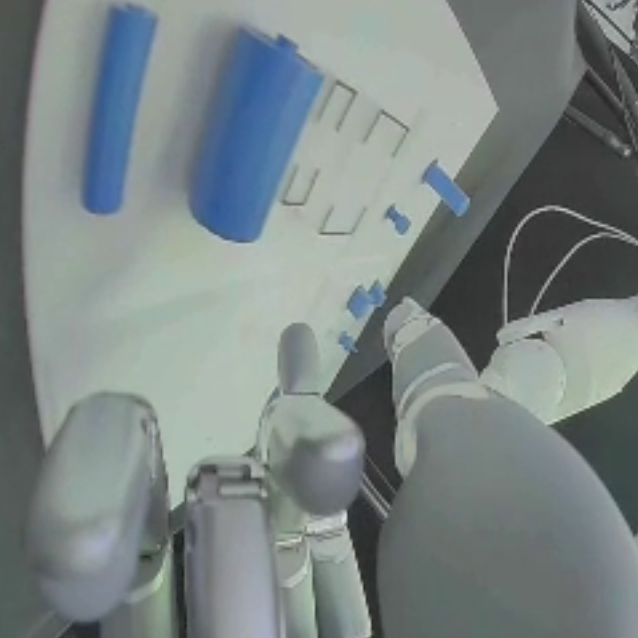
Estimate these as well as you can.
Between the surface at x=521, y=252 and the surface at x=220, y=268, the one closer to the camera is the surface at x=220, y=268.
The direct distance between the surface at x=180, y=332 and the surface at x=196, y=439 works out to 118 mm.
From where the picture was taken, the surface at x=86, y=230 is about 120 mm away.
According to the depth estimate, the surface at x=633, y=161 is 549 mm from the camera.
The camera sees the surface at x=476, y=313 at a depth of 771 mm.
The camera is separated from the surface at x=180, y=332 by 196 mm.
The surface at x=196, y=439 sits 286 mm from the camera.
